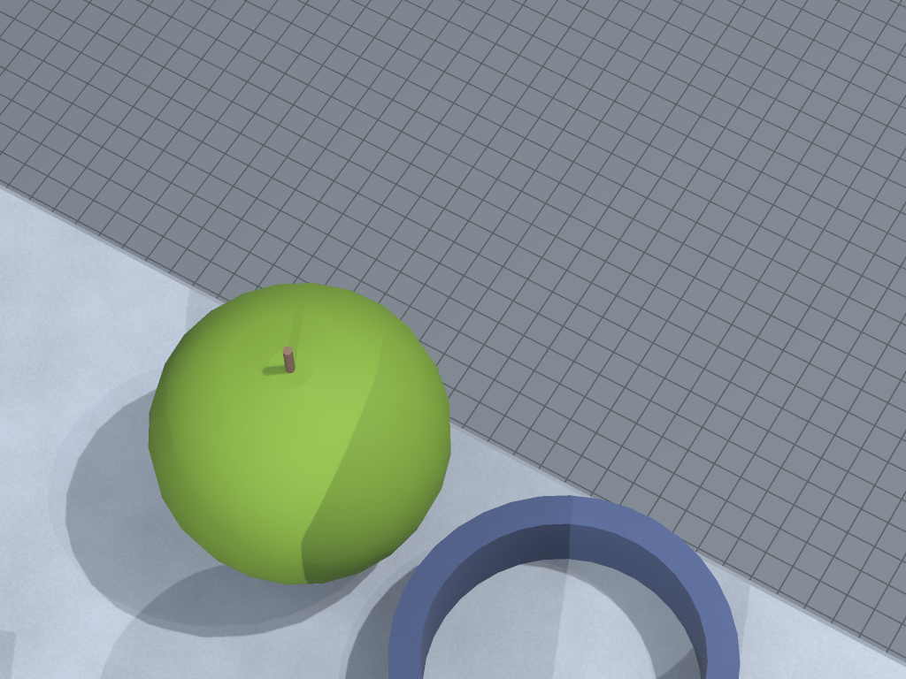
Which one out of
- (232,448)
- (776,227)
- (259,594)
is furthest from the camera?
(776,227)

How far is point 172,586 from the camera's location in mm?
733

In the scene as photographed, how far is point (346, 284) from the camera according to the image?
149.0cm

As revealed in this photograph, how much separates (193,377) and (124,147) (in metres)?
0.866

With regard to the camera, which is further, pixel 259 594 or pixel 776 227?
pixel 776 227

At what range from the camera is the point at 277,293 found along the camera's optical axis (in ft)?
2.296

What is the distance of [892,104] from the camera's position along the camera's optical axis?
154.0cm

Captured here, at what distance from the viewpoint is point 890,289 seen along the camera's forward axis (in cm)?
148.2

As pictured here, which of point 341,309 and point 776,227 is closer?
point 341,309

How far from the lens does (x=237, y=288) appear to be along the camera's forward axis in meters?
1.490

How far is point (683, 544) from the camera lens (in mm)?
710

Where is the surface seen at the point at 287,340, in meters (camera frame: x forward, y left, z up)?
(0.684, 0.043, 0.000)

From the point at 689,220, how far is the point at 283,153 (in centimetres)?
23.9

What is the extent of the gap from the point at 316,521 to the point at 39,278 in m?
0.149

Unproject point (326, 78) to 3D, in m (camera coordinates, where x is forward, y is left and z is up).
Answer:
(1.556, 0.074, 0.154)

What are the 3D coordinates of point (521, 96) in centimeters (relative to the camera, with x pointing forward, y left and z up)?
(154.7, -4.0, 14.3)

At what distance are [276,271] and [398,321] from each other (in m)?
0.792

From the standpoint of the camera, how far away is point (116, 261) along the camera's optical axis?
783mm

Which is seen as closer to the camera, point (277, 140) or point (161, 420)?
point (161, 420)

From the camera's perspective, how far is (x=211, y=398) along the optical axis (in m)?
0.681

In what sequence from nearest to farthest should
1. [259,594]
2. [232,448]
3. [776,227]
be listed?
[232,448]
[259,594]
[776,227]

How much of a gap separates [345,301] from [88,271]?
0.376 feet
